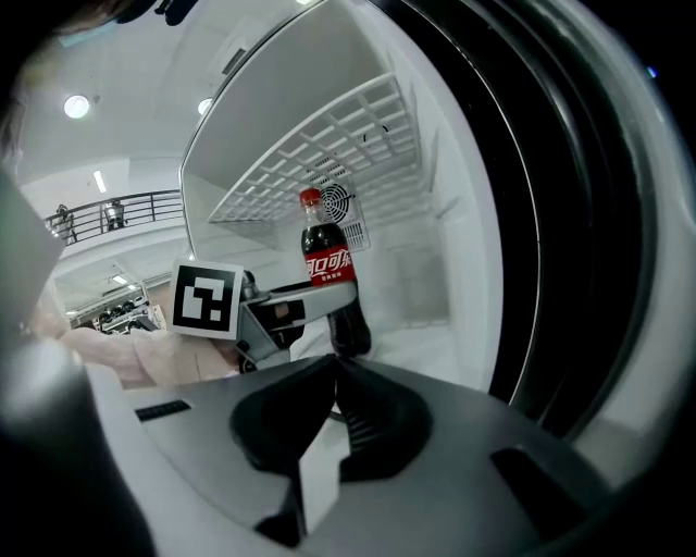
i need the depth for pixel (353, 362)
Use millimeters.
About 95 millimeters
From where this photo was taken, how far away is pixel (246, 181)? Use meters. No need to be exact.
About 0.19 meters
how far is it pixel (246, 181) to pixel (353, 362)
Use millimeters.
About 256 millimeters
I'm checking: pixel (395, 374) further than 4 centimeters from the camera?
Yes
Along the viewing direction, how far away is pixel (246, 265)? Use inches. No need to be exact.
About 13 inches
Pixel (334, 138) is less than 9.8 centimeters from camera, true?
No
